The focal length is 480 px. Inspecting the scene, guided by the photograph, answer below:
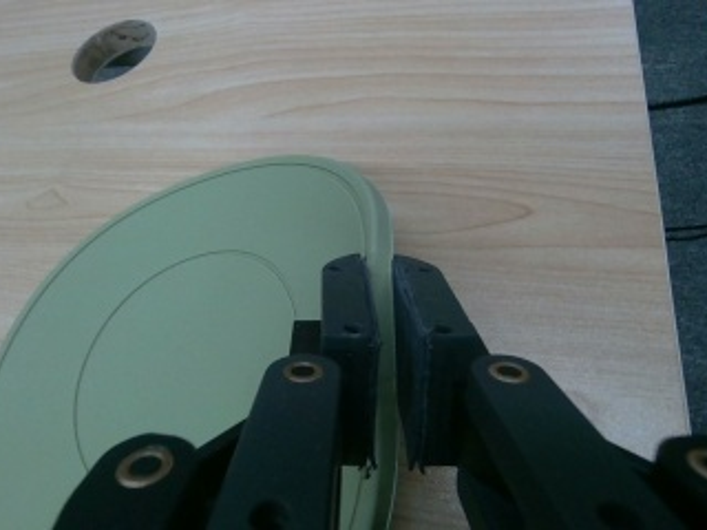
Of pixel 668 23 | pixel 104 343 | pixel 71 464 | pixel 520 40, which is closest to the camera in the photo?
pixel 71 464

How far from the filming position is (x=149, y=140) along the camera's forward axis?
0.213 metres

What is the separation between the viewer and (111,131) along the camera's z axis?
0.725 feet

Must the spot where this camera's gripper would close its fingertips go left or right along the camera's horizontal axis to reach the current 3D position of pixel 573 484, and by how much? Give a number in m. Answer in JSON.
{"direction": "right", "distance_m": 0.018}

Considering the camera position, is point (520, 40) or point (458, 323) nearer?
point (458, 323)

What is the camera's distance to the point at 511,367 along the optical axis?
72 mm

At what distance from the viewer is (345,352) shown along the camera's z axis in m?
0.078

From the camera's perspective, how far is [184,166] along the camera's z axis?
0.201 metres

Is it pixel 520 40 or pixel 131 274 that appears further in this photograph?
pixel 520 40

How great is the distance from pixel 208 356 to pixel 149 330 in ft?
0.096

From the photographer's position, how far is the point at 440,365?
77mm

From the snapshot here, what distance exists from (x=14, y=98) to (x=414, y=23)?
21.3 cm

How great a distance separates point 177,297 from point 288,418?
0.378ft

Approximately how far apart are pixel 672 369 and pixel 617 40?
0.429 ft

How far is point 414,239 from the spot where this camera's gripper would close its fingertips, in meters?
0.056

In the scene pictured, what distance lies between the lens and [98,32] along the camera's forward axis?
0.868ft

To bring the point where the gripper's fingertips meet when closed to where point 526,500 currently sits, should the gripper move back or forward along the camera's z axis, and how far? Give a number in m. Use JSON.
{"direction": "back", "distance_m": 0.060}

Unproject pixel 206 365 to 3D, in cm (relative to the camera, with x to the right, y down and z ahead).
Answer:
(-4.4, 3.0, 14.3)

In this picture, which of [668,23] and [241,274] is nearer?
[241,274]

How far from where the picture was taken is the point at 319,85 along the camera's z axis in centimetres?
20.9

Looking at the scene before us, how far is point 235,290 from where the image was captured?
0.525ft

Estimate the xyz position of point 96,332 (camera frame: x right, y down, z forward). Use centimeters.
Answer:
(-9.0, 2.3, 16.3)

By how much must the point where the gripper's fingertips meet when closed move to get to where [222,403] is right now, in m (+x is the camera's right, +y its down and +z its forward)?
(-0.041, 0.032, 0.018)

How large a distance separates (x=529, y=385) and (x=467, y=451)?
16 mm

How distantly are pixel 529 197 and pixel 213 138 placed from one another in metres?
0.131

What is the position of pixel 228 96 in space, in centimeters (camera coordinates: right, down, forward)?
(-5.7, -7.7, 21.7)

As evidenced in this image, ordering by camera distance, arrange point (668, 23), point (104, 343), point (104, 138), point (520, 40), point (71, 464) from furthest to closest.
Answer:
point (668, 23)
point (104, 138)
point (520, 40)
point (104, 343)
point (71, 464)
